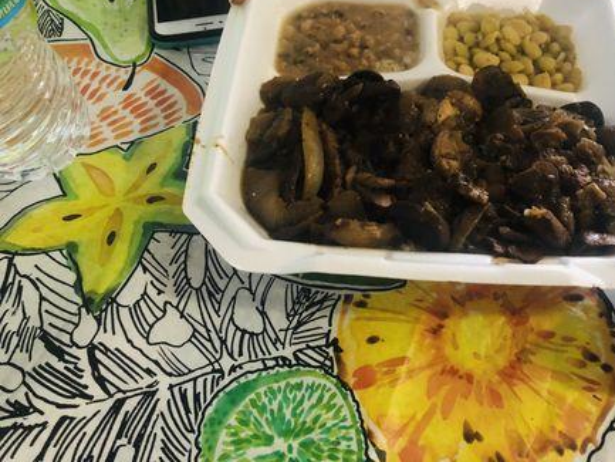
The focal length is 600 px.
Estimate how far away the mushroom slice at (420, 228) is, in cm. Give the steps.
Opposite edges: (401, 201), (442, 250)
True size ≈ 2.7 cm
Size in the image = sqrt((442 - 401)^2 + (250 - 201)^2) = 64 px
Depth = focal length * true size / size in the image = 600 * 2.7 / 64 = 25.3 cm
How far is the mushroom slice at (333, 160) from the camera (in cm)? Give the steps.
Opposite edges: (326, 124), (333, 196)
True size ≈ 3.3 cm
Size in the image = sqrt((333 - 326)^2 + (196 - 124)^2) = 72 px
Depth = focal length * true size / size in the image = 600 * 3.3 / 72 = 27.5 cm
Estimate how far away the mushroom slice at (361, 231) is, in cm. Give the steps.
Opposite edges: (326, 230), (397, 237)
True size ≈ 3.0 cm
Size in the image = sqrt((397 - 326)^2 + (237 - 230)^2) = 71 px
Depth = focal length * true size / size in the image = 600 * 3.0 / 71 = 25.4 cm
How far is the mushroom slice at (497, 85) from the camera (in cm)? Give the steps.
Opposite edges: (473, 76), (531, 103)
True size ≈ 3.3 cm
Size in the image = sqrt((531 - 473)^2 + (103 - 76)^2) = 64 px
Depth = focal length * true size / size in the image = 600 * 3.3 / 64 = 30.9 cm
